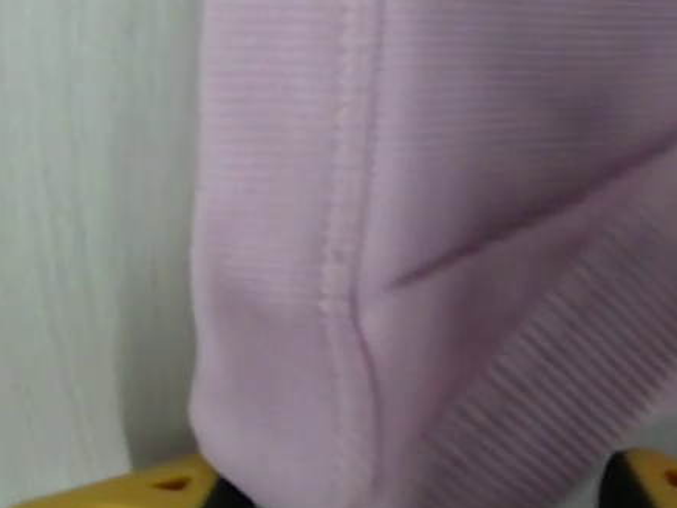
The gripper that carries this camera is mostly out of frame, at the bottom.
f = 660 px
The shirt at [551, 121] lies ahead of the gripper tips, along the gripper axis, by 34 millimeters.
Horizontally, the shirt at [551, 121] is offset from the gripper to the right.
